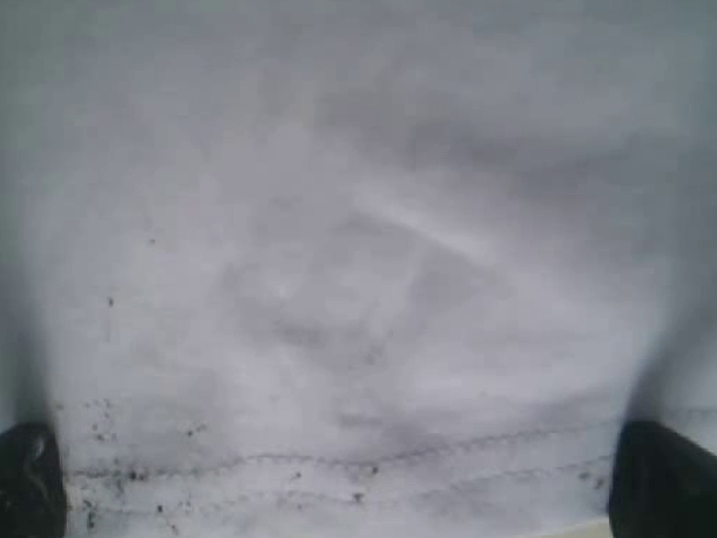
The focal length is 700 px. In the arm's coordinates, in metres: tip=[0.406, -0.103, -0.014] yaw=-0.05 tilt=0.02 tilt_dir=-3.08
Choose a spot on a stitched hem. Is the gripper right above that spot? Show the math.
Stitched hem: at (338, 479)
Going straight down, the gripper lands at: (343, 454)
Error right in the picture ≈ -0.001 m
Error up in the picture ≈ -0.005 m
Picture right, in the arm's axes = (cos(yaw), sin(yaw)) = (cos(-0.05), sin(-0.05)) = (0.999, -0.050)
Picture up, in the arm's axes = (-sin(yaw), cos(yaw)) = (0.050, 0.999)
Move = error right × picture right + error up × picture up = -0.001 × (0.999, -0.050) + (-0.005) × (0.050, 0.999) = (-0.001, -0.005) m
Target = tip + move = (0.406, -0.103) + (-0.001, -0.005) = (0.405, -0.108) m
Length of the move = √((-0.001)² + (-0.005)²) = 0.005 m
Lined up (within 0.02 m)? 0.005 < 0.02, so yes
